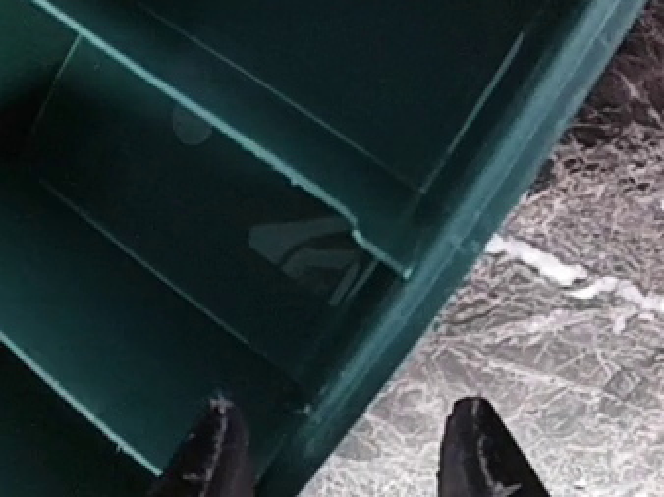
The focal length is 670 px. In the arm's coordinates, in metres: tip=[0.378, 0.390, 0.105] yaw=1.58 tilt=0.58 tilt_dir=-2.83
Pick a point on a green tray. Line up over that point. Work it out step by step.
Green tray: at (40, 236)
Going straight down, the gripper lands at: (358, 425)
Error right in the image ≈ -0.092 m
Error up in the image ≈ 0.017 m
Image right, in the arm's axes = (cos(yaw), sin(yaw)) = (cos(1.58), sin(1.58)) = (-0.009, 1.000)
Image up, in the arm's axes = (-sin(yaw), cos(yaw)) = (-1.000, -0.009)
Move = error right · image right + error up · image up = -0.092 · (-0.009, 1.000) + 0.017 · (-1.000, -0.009) = (-0.016, -0.092) m
Target = tip + move = (0.378, 0.390) + (-0.016, -0.092) = (0.362, 0.298) m
Length of the move = √((-0.016)² + (-0.092)²) = 0.093 m
Already lined up (within 0.02 m)? 0.093 ≥ 0.02, so no
